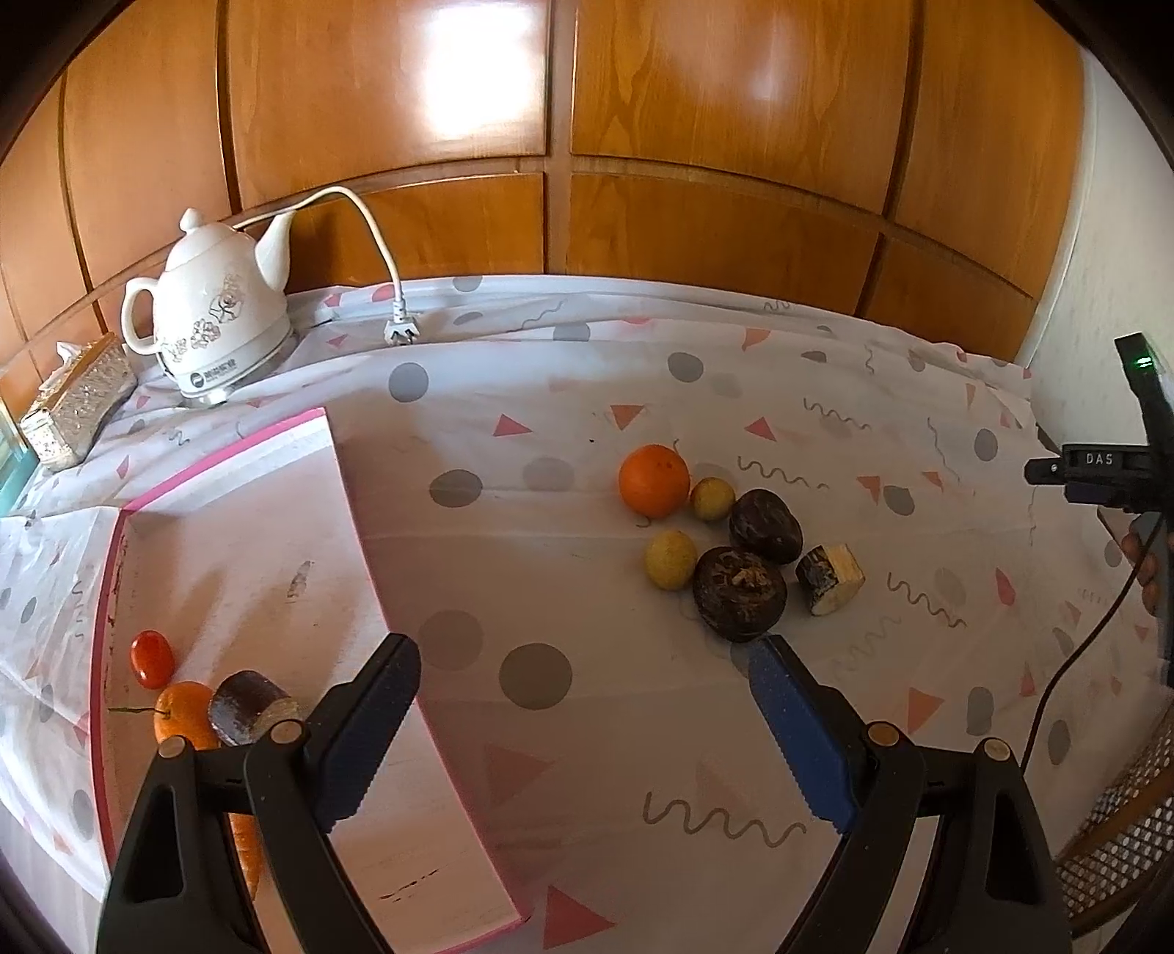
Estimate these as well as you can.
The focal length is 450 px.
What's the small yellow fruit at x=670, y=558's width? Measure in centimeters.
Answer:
Looks like 2.5 centimeters.
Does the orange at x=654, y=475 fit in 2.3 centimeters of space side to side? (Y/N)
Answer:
N.
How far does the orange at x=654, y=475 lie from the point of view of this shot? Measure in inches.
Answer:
About 9.1 inches from the camera.
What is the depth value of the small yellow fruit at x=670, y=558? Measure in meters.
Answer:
Approximately 0.208 meters.
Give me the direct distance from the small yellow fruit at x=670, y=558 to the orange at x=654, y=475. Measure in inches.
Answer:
It's about 1.8 inches.
